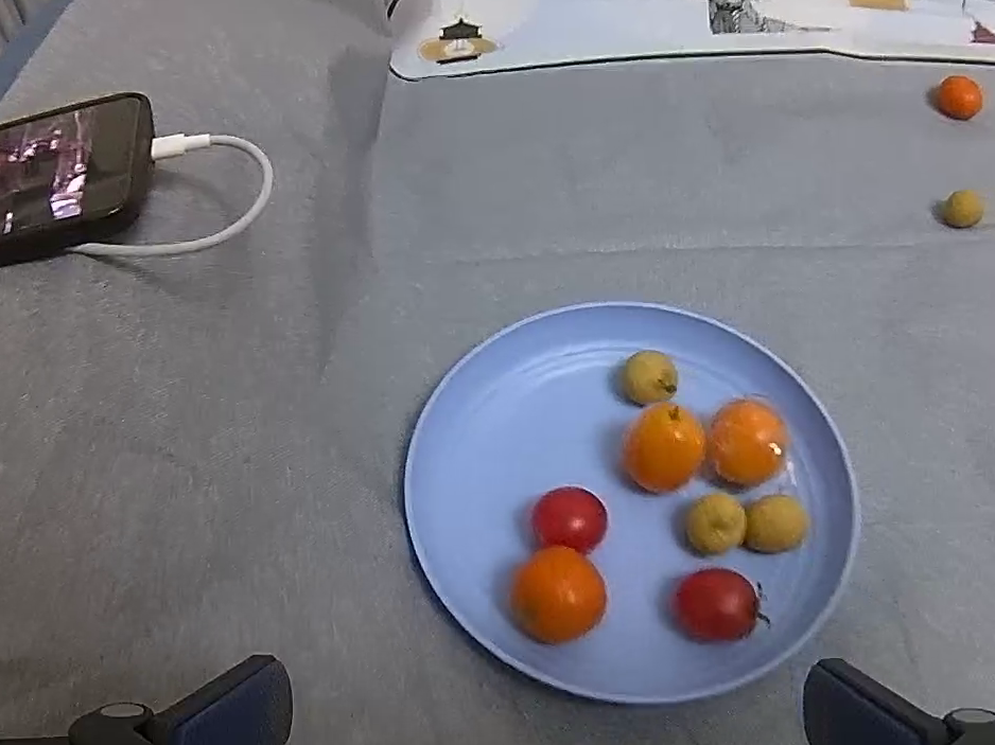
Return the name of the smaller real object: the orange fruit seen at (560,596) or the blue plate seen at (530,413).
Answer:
the orange fruit
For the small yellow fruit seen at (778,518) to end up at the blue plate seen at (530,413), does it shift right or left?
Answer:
left
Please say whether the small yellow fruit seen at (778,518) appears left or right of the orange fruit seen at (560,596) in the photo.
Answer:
right
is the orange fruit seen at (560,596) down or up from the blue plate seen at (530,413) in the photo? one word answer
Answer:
down
